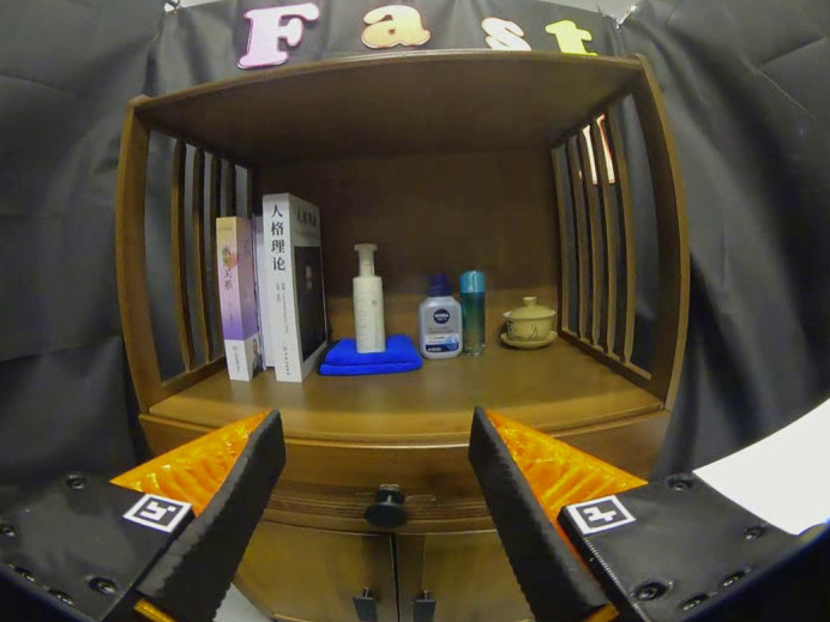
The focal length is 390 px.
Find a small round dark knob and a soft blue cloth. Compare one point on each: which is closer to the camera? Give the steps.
Small round dark knob: pixel (385, 513), depth ≈ 27.6 cm
Soft blue cloth: pixel (396, 357), depth ≈ 51.1 cm
Depths: 27.6 < 51.1
Closer to the camera: small round dark knob
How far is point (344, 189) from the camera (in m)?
0.677
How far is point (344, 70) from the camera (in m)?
0.330
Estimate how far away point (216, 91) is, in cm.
34.4
